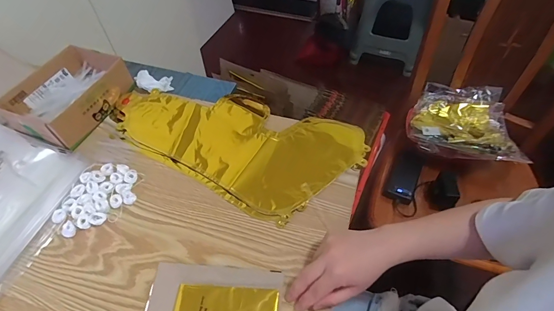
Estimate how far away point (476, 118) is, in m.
0.864
